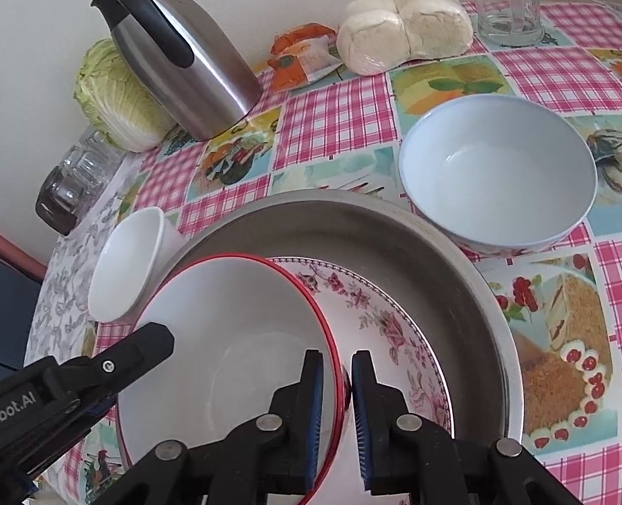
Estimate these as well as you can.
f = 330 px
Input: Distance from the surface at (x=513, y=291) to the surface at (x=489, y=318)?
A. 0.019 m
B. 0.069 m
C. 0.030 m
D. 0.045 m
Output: B.
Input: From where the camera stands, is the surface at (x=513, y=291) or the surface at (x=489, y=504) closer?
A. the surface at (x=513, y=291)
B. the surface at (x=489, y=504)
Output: B.
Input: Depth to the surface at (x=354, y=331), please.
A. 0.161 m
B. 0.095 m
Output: A.
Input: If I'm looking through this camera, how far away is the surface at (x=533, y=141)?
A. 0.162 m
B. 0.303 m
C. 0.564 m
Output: A.
